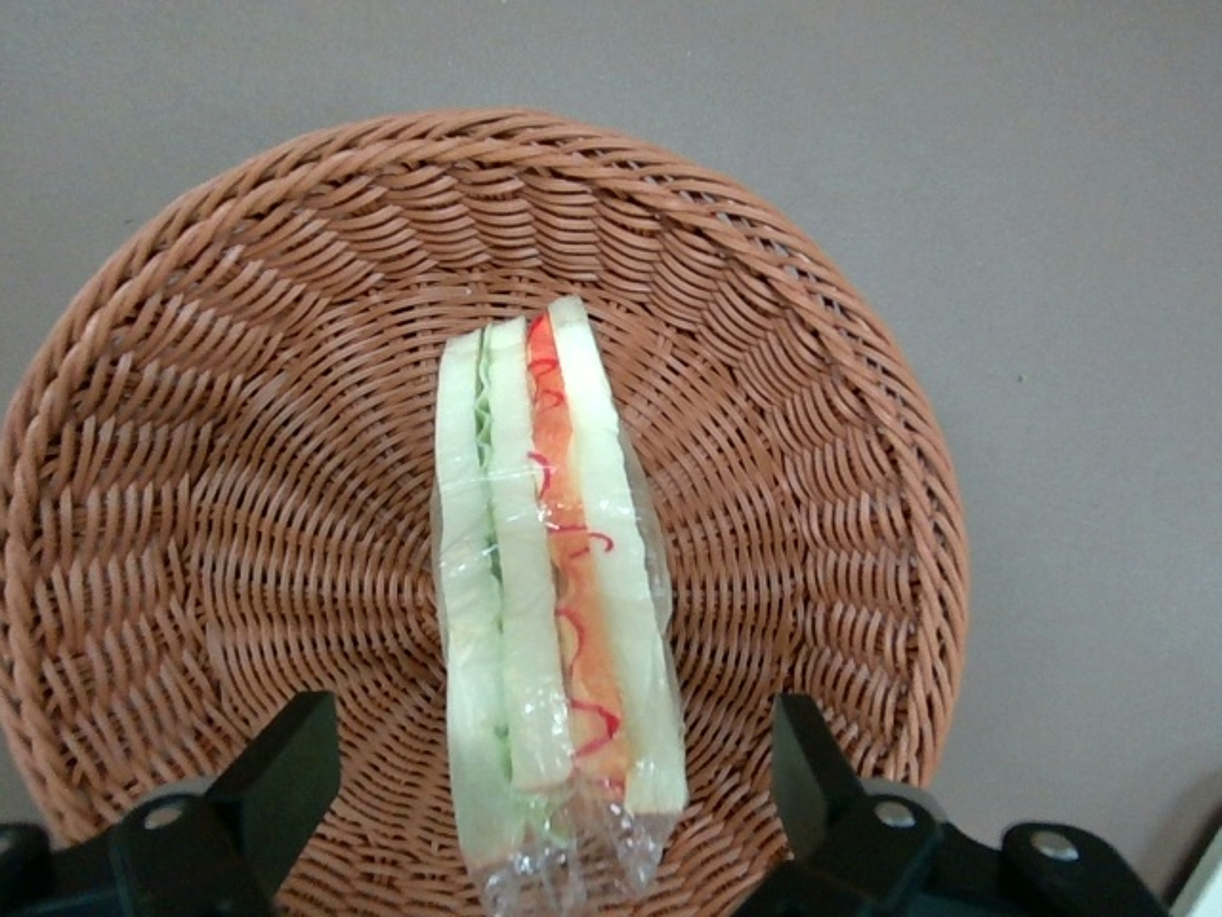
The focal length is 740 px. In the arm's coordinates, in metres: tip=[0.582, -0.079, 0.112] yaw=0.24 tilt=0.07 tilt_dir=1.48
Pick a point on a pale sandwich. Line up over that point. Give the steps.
Pale sandwich: pixel (554, 631)
Spot straight below the gripper: (561, 705)
Gap right in the image ≈ -0.001 m
Gap up in the image ≈ 0.016 m
Image right, in the arm's axes = (cos(yaw), sin(yaw)) = (cos(0.24), sin(0.24)) = (0.971, 0.238)
Image up, in the arm's axes = (-sin(yaw), cos(yaw)) = (-0.238, 0.971)
Move = gap right × image right + gap up × image up = -0.001 × (0.971, 0.238) + 0.016 × (-0.238, 0.971) = (-0.005, 0.015) m
Goal = tip + move = (0.582, -0.079) + (-0.005, 0.015) = (0.577, -0.064) m
Length of the move = √((-0.005)² + 0.015²) = 0.016 m
Already lined up (within 0.02 m)? 0.016 < 0.02, so yes
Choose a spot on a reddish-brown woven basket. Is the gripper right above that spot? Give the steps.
Reddish-brown woven basket: pixel (802, 461)
Spot straight below the gripper: (561, 705)
Gap right in the image ≈ 0.077 m
Gap up in the image ≈ 0.045 m
Image right, in the arm's axes = (cos(yaw), sin(yaw)) = (cos(0.24), sin(0.24)) = (0.971, 0.238)
Image up, in the arm's axes = (-sin(yaw), cos(yaw)) = (-0.238, 0.971)
Move = gap right × image right + gap up × image up = 0.077 × (0.971, 0.238) + 0.045 × (-0.238, 0.971) = (0.064, 0.062) m
Goal = tip + move = (0.582, -0.079) + (0.064, 0.062) = (0.646, -0.017) m
Length of the move = √(0.064² + 0.062²) = 0.089 m
Lined up (within 0.02 m)? 0.089 ≥ 0.02, so no
